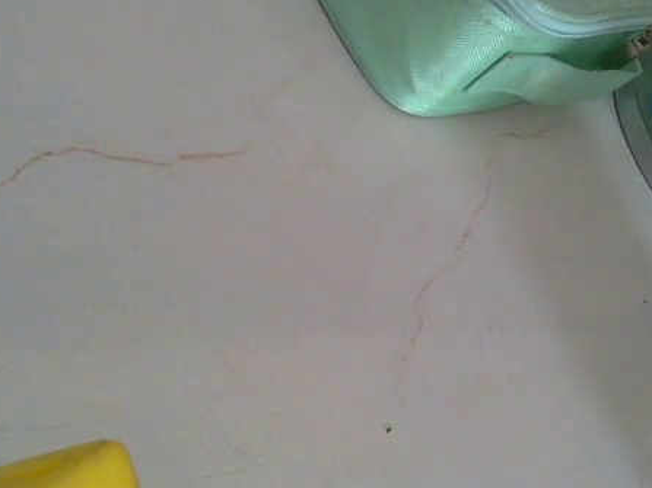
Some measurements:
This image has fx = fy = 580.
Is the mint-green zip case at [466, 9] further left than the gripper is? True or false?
False.
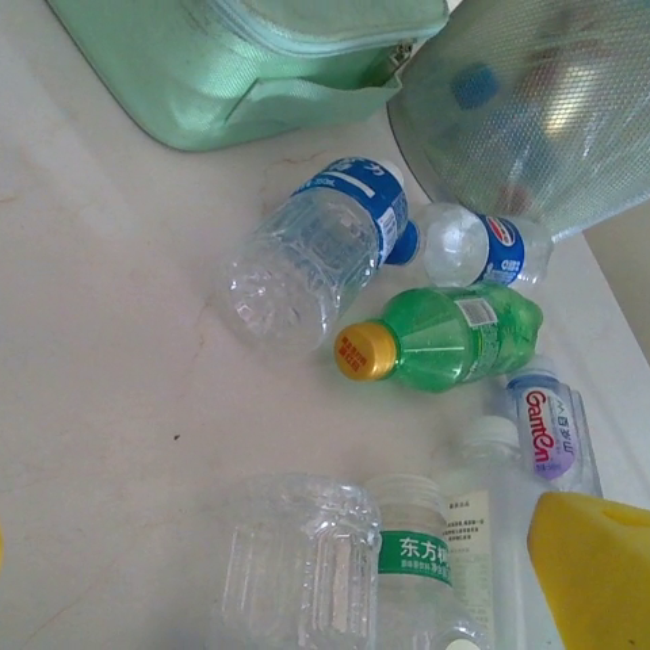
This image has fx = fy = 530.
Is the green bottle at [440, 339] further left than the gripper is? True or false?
False.
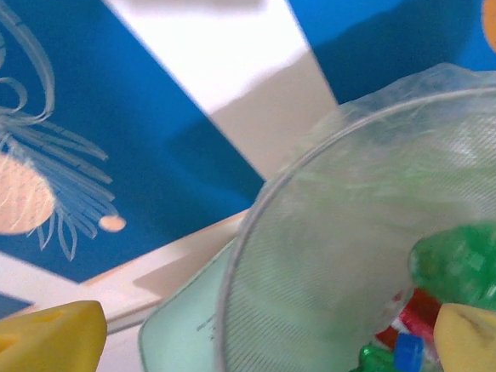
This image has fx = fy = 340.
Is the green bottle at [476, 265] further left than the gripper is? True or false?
False.
